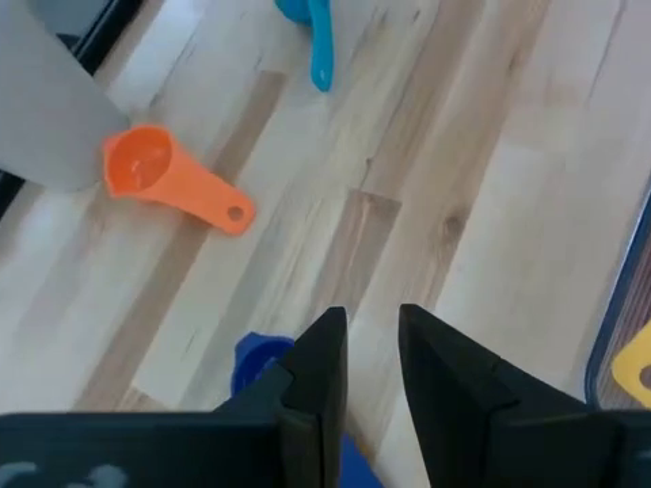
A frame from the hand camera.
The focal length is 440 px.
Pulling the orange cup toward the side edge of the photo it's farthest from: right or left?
right
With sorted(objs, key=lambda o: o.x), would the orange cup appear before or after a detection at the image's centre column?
before
